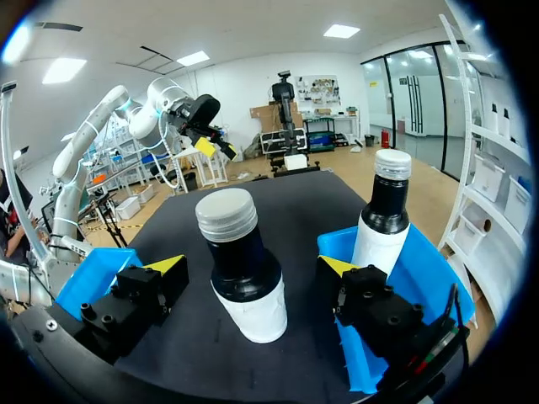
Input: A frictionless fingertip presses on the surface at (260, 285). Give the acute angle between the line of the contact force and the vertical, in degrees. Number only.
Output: 59
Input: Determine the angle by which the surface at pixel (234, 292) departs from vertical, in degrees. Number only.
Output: 33
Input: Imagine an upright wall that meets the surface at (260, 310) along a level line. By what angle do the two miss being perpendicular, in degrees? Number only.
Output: 89
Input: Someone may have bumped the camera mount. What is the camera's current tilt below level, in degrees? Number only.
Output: 27
